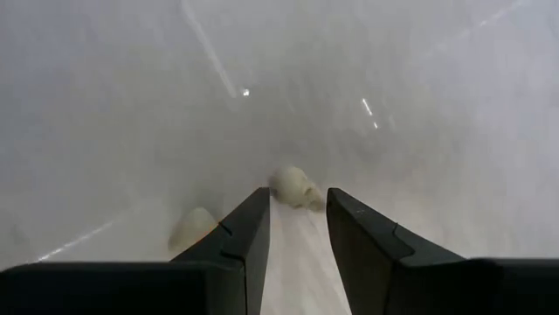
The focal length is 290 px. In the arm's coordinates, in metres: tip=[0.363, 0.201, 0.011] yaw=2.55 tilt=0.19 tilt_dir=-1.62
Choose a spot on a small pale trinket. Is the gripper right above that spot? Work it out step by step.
Small pale trinket: pixel (293, 185)
Going straight down, the gripper lands at: (304, 193)
Error right in the image ~ -0.006 m
Error up in the image ~ 0.003 m
Image right, in the arm's axes = (cos(yaw), sin(yaw)) = (cos(2.55), sin(2.55)) = (-0.830, 0.558)
Image up, in the arm's axes = (-sin(yaw), cos(yaw)) = (-0.558, -0.830)
Move = error right * image right + error up * image up = -0.006 * (-0.830, 0.558) + 0.003 * (-0.558, -0.830) = (0.003, -0.006) m
Goal = tip + move = (0.363, 0.201) + (0.003, -0.006) = (0.366, 0.195) m
Length of the move = sqrt(0.003**2 + (-0.006)**2) = 0.007 m
Lined up (within 0.02 m)? 0.007 < 0.02, so yes
